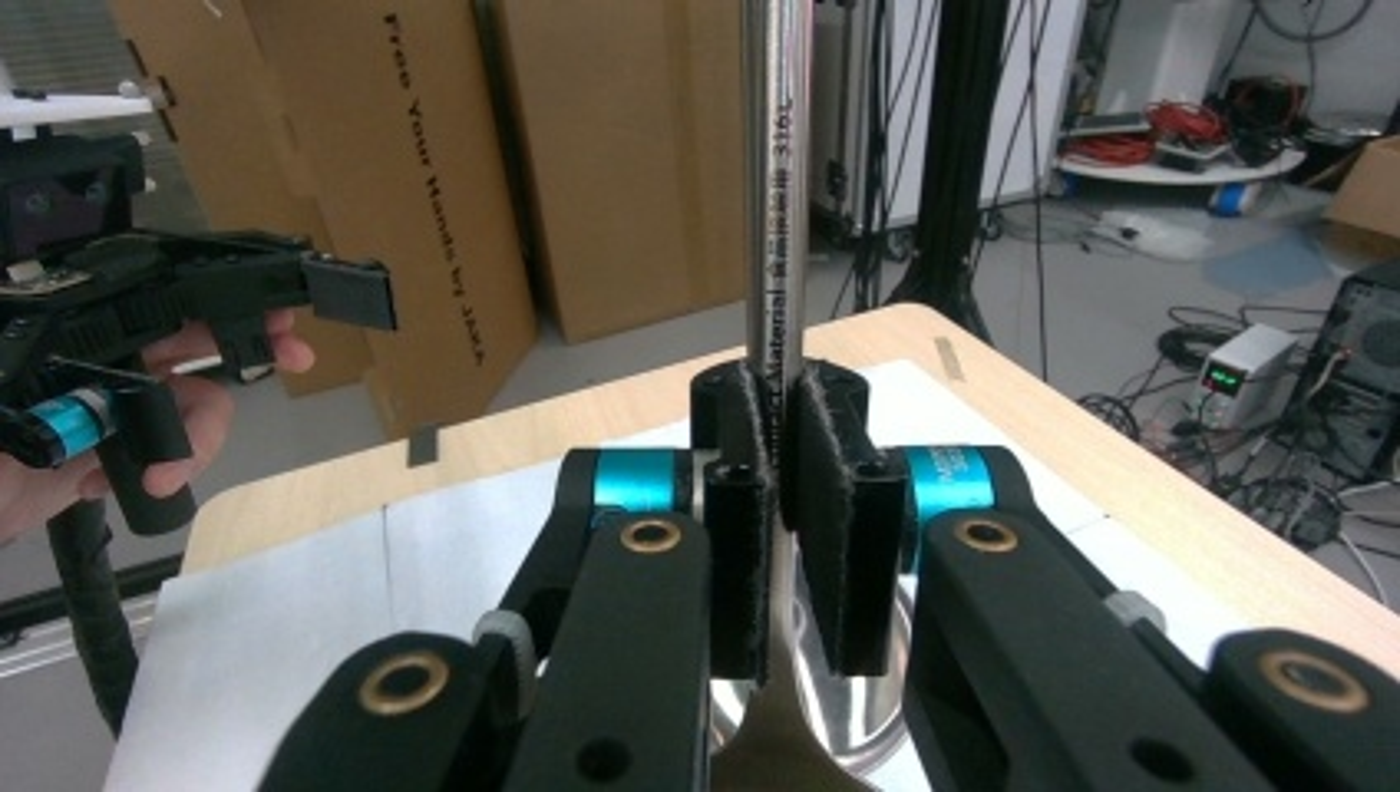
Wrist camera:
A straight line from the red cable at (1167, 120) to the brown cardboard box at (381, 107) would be 256.0 cm long.
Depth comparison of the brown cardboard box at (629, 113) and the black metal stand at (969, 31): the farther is the brown cardboard box.
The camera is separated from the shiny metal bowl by 30.7 cm.
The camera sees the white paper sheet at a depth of 36.2 cm.
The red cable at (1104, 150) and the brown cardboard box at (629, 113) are 185.5 cm apart.
